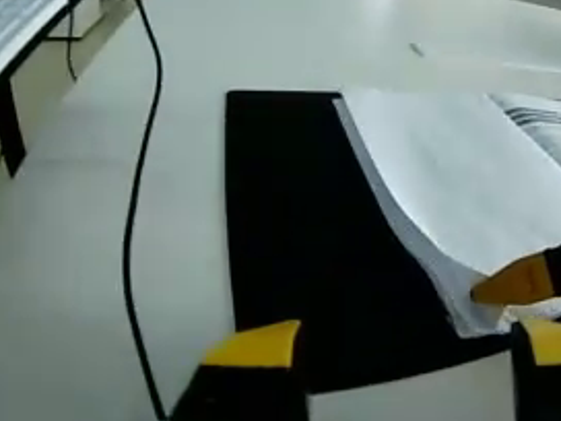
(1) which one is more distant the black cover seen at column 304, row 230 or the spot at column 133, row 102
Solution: The farther one is the spot at column 133, row 102.
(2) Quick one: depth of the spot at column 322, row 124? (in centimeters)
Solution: Roughly 40.5 cm from the viewpoint.
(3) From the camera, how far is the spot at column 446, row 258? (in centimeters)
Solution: About 27.4 cm.
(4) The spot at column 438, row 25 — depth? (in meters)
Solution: 0.710 m, roughly.
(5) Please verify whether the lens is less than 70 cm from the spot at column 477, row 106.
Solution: Yep.
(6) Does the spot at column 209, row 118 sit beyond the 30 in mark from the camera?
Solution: Nope.
